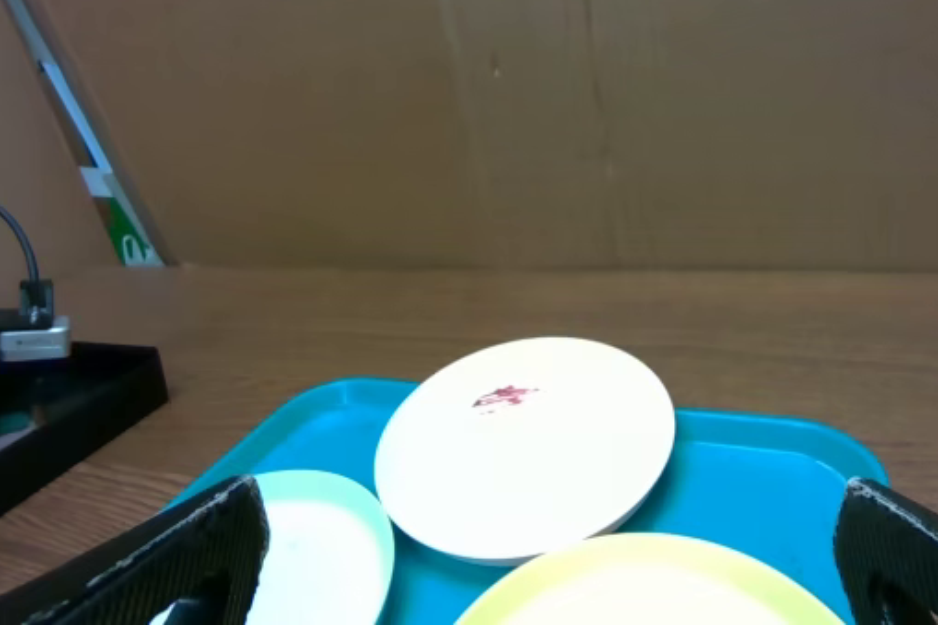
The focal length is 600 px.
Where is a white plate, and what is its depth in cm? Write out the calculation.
Position in the image: (526, 443)
Edge pixels: (382, 498), (668, 396)
Span in the image = √((668 − 382)² + (498 − 396)²) = 304 px
Real span ≈ 18.2 cm
Depth = focal length × real span / span in the image = 600 × 18.2 / 304 = 35.9 cm
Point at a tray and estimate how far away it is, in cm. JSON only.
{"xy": [747, 495], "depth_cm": 33.7}
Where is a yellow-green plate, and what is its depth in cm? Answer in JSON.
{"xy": [633, 577], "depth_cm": 28.5}
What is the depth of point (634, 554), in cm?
28.9
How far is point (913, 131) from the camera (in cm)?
50.1
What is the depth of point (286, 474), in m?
0.372
